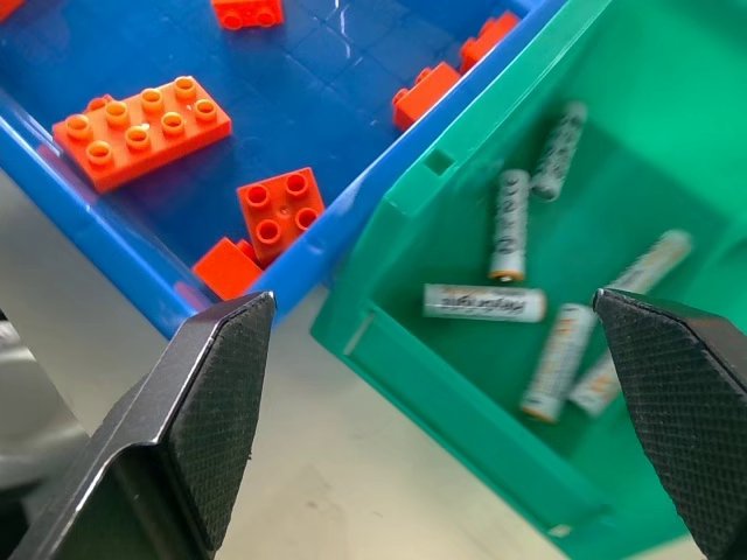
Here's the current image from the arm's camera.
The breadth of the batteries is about 0.014 m.
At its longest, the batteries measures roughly 0.052 m.
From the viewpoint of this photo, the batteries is 0.194 m away.
